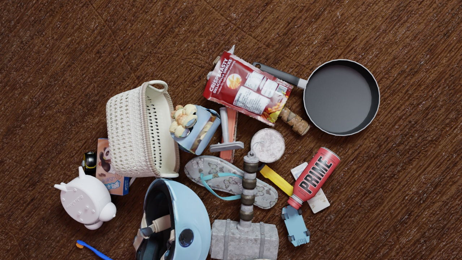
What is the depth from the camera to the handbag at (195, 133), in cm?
83.6
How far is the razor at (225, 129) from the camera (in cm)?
87.9
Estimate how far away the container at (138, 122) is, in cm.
85.1
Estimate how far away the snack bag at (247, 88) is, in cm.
85.7
